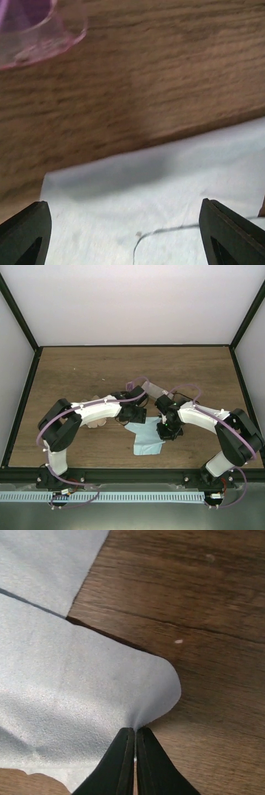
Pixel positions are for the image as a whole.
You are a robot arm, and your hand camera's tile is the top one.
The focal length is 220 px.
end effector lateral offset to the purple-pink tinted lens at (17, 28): 5.0 cm left
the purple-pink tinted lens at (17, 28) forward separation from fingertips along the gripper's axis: 3.8 cm
